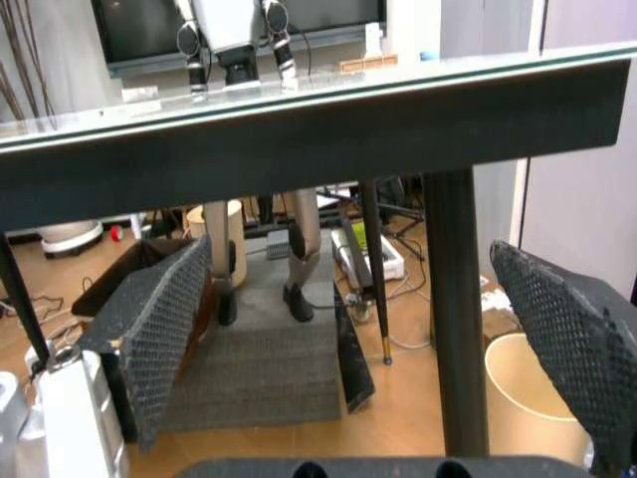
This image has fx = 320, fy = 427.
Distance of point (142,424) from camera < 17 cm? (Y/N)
Y
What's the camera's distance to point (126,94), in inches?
Approximately 93.1 in.
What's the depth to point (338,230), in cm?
196.1 cm from the camera.
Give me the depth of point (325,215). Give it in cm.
About 206.1 cm.
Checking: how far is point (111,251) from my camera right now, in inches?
I'd estimate 92.1 in.
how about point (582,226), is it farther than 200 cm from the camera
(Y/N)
N
